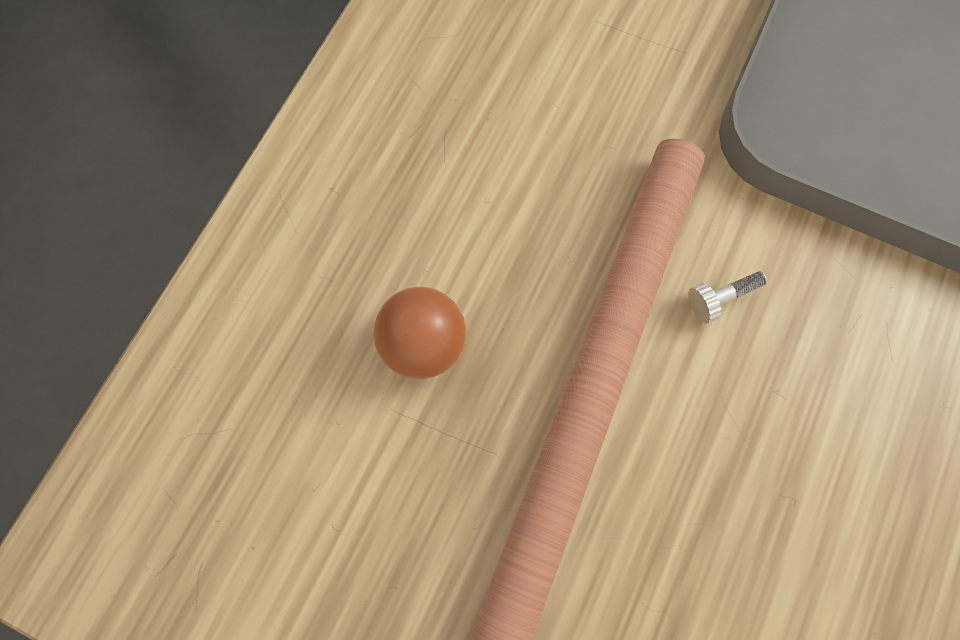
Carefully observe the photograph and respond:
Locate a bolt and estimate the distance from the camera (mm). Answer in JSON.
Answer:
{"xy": [712, 299], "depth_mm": 339}

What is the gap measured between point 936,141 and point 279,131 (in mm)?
351

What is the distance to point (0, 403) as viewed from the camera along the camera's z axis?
117.8 cm

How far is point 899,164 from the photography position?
377 mm

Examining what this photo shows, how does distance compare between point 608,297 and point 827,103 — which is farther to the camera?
point 827,103

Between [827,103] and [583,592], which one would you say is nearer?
[583,592]

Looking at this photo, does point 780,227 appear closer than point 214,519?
No

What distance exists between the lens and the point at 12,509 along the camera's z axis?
113.2cm

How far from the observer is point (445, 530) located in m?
0.33

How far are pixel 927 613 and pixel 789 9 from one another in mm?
318

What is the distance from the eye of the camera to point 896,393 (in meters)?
0.35

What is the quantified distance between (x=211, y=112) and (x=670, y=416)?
4.037 ft

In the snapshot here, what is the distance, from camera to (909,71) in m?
0.39

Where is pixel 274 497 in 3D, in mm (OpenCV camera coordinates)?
(-95, 82, 331)

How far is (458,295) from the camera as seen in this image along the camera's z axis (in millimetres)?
359

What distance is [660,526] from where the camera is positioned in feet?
1.08

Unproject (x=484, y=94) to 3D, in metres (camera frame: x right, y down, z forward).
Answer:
(0.002, -0.123, 0.391)

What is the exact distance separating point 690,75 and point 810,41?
0.231ft
